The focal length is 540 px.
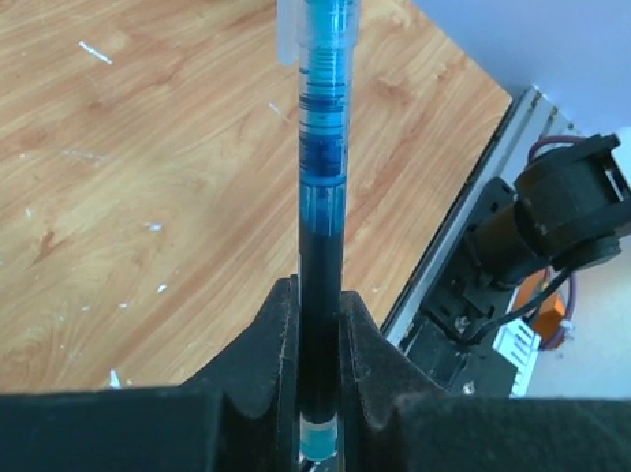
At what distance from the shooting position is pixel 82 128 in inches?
14.20

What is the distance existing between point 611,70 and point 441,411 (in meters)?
0.717

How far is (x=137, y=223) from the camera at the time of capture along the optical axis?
1.148ft

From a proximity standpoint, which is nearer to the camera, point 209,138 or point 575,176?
point 575,176

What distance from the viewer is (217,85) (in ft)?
1.425

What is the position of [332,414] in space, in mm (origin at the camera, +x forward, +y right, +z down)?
(124, 4, 41)

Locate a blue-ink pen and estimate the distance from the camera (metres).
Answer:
(317,212), 0.106 metres

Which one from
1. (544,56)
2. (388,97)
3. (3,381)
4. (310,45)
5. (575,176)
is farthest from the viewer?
(544,56)

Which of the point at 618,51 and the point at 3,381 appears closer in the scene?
the point at 3,381

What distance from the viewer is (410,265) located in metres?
0.449

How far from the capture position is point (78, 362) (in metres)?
0.298

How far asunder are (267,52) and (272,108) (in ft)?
0.207

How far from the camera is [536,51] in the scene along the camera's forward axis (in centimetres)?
65.5

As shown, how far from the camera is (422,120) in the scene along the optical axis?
1.784ft

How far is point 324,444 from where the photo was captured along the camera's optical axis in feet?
0.417

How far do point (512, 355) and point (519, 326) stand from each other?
34 millimetres

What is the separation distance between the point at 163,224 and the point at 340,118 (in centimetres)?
28.1

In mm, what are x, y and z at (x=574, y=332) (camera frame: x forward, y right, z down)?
(511, 251, 93)
